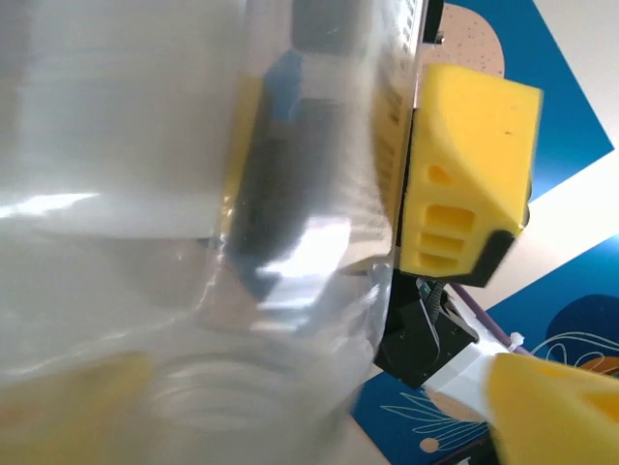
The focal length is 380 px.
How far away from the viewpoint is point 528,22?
1.570 feet

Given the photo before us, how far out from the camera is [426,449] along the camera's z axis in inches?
27.76

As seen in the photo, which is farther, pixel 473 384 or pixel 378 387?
pixel 378 387

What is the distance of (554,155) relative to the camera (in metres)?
0.515

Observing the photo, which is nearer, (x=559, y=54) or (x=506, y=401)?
(x=506, y=401)

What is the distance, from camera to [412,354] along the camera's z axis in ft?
0.786

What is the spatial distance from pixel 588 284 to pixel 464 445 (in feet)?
1.195

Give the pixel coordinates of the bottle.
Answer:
[193,193]

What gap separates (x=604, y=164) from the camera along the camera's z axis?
50.8 cm

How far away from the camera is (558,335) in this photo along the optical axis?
58.1cm

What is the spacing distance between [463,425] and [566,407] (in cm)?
72.2

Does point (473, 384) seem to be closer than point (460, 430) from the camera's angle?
Yes

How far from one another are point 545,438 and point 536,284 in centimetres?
57.1

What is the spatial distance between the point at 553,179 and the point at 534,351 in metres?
0.269

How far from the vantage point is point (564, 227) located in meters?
0.538

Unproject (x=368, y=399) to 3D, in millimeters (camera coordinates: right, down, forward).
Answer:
(109, 311, 704)

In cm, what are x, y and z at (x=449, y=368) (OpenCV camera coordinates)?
(9.4, 9.3, 25.7)

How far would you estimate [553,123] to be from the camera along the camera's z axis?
504mm
